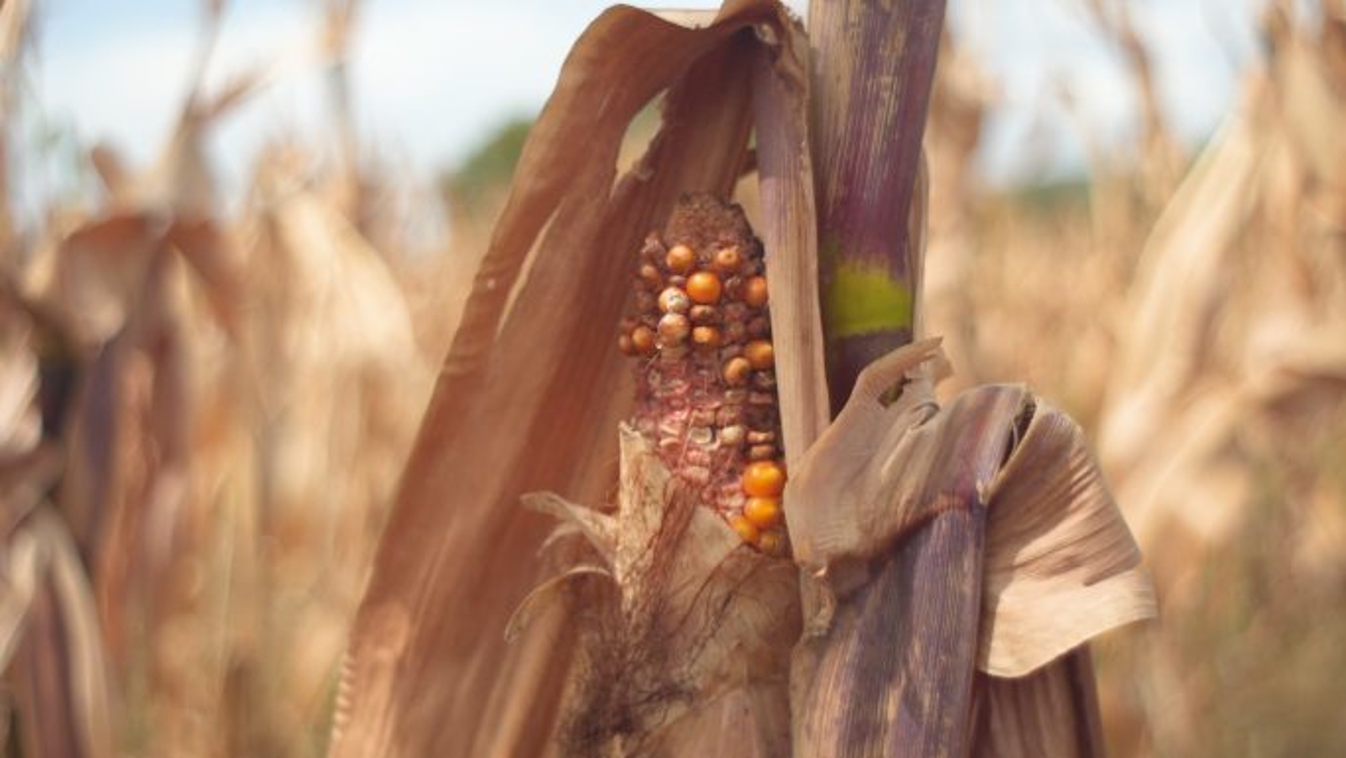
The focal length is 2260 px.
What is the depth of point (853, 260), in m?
0.53
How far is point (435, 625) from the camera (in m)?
0.60
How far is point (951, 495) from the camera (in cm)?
51.7
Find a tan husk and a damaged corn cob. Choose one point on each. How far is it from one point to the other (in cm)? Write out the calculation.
Tan husk: pixel (1018, 487), depth ≈ 52.7 cm
Damaged corn cob: pixel (709, 365), depth ≈ 54.1 cm
Gap in the image plane ≈ 7.7 cm
Depth gap = 54.1 - 52.7 = 1.4 cm
Straight-line distance = sqrt(gap in the image plane^2 + depth gap^2) = sqrt(7.7^2 + 1.4^2) = 7.8 cm
